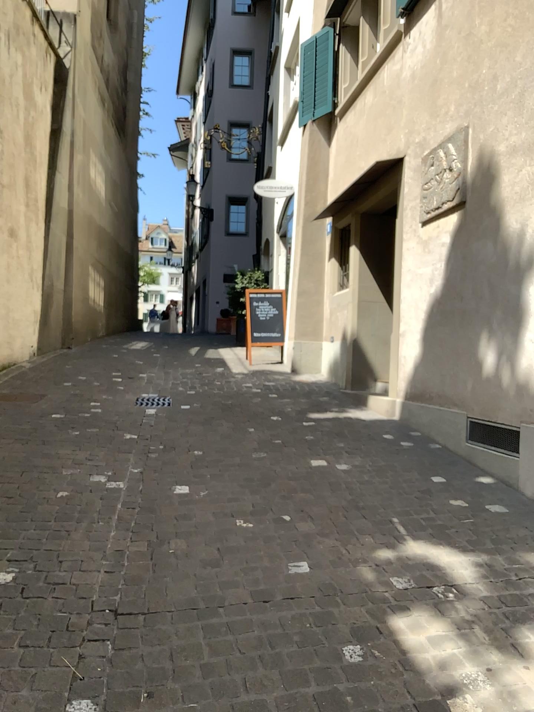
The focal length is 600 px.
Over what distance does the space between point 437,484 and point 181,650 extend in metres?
2.23

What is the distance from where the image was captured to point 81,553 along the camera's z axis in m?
2.74

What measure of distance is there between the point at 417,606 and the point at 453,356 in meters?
2.64

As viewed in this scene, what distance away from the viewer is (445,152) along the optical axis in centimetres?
480

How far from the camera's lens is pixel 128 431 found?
4.87 meters

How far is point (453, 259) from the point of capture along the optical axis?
4691mm

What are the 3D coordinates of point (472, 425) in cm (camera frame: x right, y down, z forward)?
(150, 53, 438)

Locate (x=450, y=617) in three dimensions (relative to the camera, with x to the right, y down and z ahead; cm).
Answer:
(71, 102, 231)

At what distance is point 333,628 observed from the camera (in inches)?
87.2

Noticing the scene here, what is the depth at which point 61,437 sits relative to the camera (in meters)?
4.58

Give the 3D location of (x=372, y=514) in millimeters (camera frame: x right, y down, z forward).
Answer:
(582, 894, 3320)

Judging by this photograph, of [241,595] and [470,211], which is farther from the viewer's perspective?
[470,211]

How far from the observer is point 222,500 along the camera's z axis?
3480 millimetres

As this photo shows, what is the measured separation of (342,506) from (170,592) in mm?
1294

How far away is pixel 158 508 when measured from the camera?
3.32 m

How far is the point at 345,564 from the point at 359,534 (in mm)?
358

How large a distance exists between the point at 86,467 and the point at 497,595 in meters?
2.60

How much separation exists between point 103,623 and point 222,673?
1.79 feet

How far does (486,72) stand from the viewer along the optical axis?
4.28m
